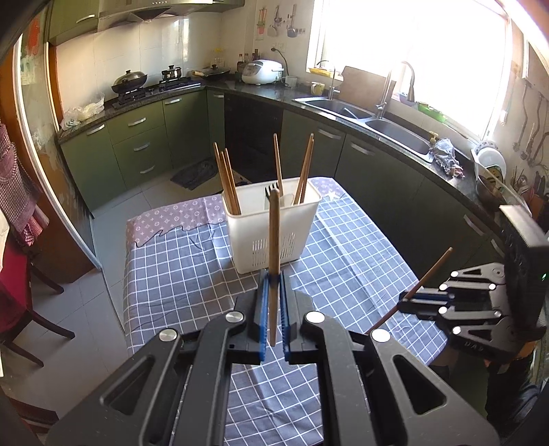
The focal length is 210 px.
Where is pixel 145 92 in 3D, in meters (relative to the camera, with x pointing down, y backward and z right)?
(-1.104, -1.268, -1.057)

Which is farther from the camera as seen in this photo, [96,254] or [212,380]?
[96,254]

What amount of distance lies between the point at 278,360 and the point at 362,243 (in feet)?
1.060

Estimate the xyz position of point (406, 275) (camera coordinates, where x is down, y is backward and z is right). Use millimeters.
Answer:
(117, -407, 307)

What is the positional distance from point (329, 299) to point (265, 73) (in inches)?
63.30

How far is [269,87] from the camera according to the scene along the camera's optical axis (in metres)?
1.348

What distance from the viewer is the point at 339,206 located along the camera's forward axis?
0.551m

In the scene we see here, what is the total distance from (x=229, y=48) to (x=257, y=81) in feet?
2.562

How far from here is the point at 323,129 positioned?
93.7cm

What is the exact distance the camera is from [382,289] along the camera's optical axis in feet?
1.255

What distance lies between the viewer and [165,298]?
33.8 centimetres

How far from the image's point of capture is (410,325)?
1.058 feet

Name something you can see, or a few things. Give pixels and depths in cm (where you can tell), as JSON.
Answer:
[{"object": "checked tablecloth", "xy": [178, 274], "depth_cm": 37.6}, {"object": "light wooden chopstick", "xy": [273, 240]}, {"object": "sink", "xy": [395, 130], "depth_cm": 99.3}]

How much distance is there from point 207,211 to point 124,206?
1.492 meters

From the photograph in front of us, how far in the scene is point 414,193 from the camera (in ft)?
2.435

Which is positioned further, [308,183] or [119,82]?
[119,82]

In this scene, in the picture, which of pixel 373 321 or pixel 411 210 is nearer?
pixel 373 321

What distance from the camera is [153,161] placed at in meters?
1.536
